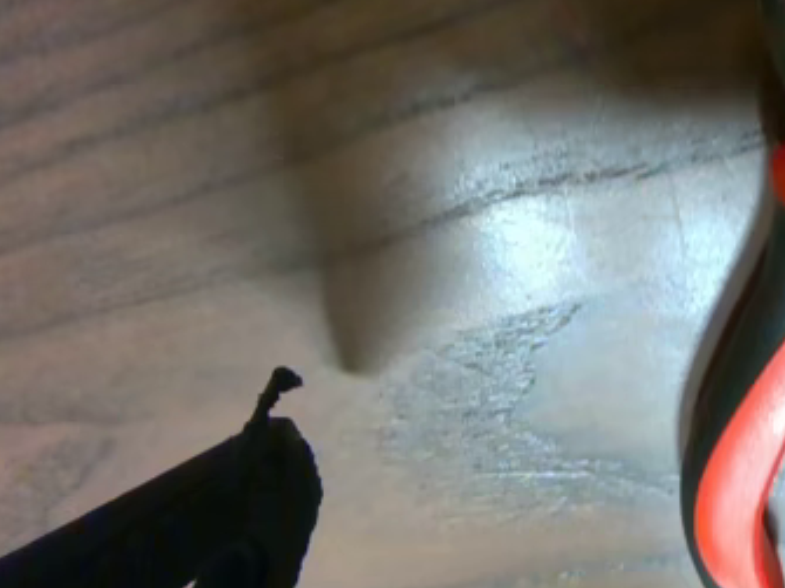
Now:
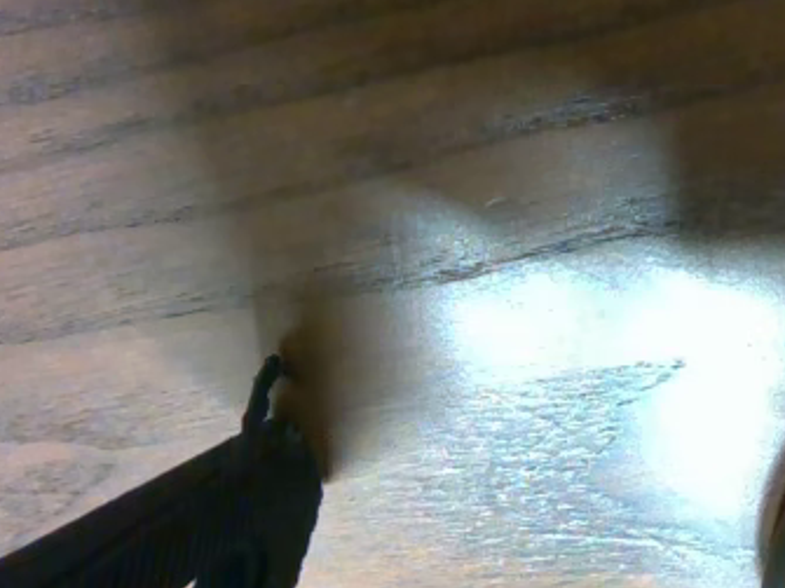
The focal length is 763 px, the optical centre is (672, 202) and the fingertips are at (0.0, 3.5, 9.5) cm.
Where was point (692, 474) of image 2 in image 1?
[609, 407]
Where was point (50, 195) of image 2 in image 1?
[22, 207]
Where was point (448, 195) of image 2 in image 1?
[351, 177]
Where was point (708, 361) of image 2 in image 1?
[602, 302]
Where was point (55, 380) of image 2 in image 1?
[53, 368]
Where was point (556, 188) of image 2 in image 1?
[441, 161]
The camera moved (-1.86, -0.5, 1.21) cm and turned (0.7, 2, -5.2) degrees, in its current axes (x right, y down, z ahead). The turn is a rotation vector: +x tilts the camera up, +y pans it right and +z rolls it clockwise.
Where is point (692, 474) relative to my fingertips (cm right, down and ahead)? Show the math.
Same point in image 1: (609, 407)
Lens distortion: small
Corrected for the turn = (609, 407) rotated by (-0.7, -2, 5.2) degrees = (563, 410)
Disparity in x = 563 - 692 = -129 px
Pixels from centre = 563 - 672 = -109 px
Depth = (focal length * move right - pixels from centre * move ahead) / disparity = (763 * (-1.86) - (-109) * 1.21) / (-129) = (-1419.18 - (-131.89)) / (-129) = -1287.29 / (-129) = 10.0 cm
Right of the camera = (x - centre x) * depth / focal length = (692 - 672) * 10.0 / 763 = 0.3 cm
Down from the camera = (y - centre y) * depth / focal length = (474 - 202) * 10.0 / 763 = 3.6 cm
From the fingertips = (right, down, depth) - fingertips = (0.3, 3.6, 10.0) - (0.0, 3.5, 9.5) = (0.3, 0.1, 0.5) cm
If I closed now, would that point be between the fingertips? yes
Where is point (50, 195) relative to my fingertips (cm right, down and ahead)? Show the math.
Same point in image 1: (22, 207)
Lens distortion: small
Corrected for the turn = (22, 207) rotated by (-0.7, -2, 5.2) degrees = (-23, 155)
Disparity in x = -23 - 50 = -73 px
Pixels from centre = -23 - 672 = -695 px
Depth = (focal length * move right - pixels from centre * move ahead) / disparity = (763 * (-1.86) - (-695) * 1.21) / (-73) = (-1419.18 - (-840.95)) / (-73) = -578.23 / (-73) = 7.9 cm
Right of the camera = (x - centre x) * depth / focal length = (50 - 672) * 7.9 / 763 = -6.4 cm
Down from the camera = (y - centre y) * depth / focal length = (195 - 202) * 7.9 / 763 = -0.1 cm
From the fingertips = (right, down, depth) - fingertips = (-6.4, -0.1, 7.9) - (0.0, 3.5, 9.5) = (-6.4, -3.6, -1.6) cm
If I closed now, would that point be between the fingertips? no
